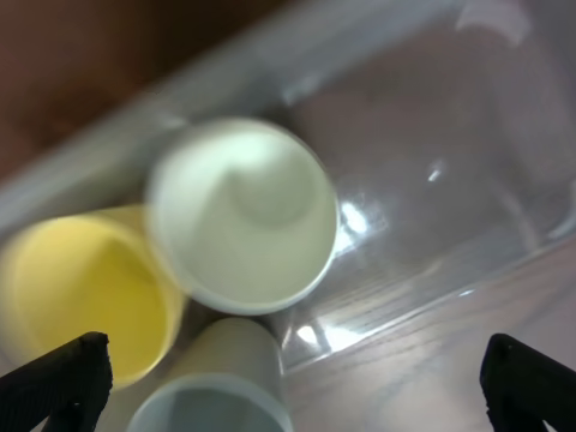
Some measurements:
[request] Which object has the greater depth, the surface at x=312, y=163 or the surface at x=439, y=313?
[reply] the surface at x=439, y=313
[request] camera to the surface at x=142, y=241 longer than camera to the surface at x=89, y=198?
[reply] no
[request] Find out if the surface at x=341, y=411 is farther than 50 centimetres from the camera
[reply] no
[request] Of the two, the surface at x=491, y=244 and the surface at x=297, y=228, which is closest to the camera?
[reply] the surface at x=297, y=228
